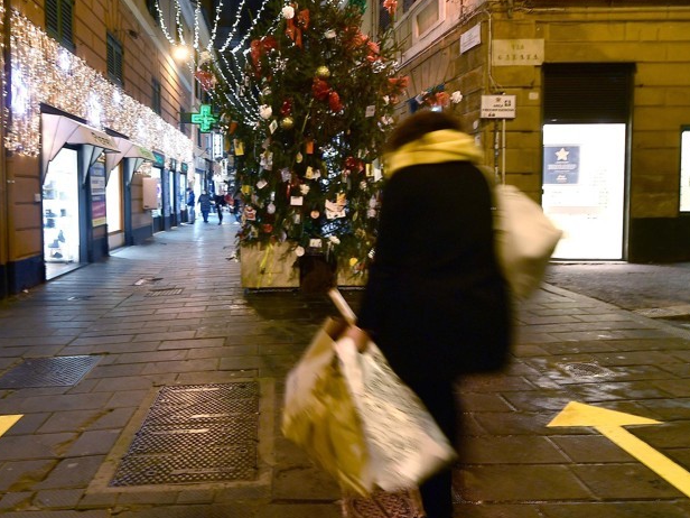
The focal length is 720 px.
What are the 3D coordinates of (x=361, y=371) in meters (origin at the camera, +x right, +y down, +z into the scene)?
(0.06, 0.41, 2.63)

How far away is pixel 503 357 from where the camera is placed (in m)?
2.78

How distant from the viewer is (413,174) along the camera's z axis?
2797mm

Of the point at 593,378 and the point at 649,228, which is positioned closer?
the point at 593,378

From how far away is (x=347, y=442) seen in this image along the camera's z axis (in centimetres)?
260

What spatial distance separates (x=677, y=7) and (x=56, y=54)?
35.0ft

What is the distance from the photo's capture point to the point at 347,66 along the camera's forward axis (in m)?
9.27

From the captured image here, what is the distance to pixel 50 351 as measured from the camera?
658 centimetres

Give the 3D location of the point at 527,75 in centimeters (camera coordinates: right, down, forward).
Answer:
(322, -326, 1313)

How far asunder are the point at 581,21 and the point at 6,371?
36.9 feet

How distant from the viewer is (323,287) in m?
9.85

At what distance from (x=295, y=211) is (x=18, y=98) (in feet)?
14.3

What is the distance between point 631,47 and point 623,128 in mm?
1391

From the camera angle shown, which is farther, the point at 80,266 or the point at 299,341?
the point at 80,266

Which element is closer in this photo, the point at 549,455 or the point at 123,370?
the point at 549,455

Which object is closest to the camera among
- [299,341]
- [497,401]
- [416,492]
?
[416,492]

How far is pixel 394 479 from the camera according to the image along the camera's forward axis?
2564mm

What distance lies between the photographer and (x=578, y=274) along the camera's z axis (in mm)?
12186

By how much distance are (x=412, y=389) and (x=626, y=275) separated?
394 inches

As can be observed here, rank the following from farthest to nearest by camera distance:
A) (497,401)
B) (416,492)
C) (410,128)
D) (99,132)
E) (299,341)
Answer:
1. (99,132)
2. (299,341)
3. (497,401)
4. (416,492)
5. (410,128)

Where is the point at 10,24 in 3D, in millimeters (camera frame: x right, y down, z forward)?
(-4596, -3224, 9608)

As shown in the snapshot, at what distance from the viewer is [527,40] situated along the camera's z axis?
13.1 metres

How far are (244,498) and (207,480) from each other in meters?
0.32
